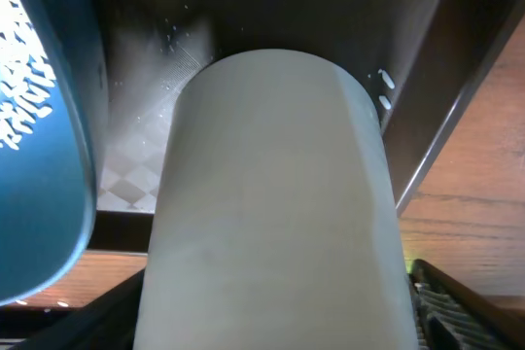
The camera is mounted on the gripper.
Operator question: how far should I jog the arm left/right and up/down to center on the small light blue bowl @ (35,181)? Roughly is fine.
83 mm to the left, 25 mm up
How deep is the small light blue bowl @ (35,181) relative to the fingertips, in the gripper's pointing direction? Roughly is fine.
approximately 22 mm
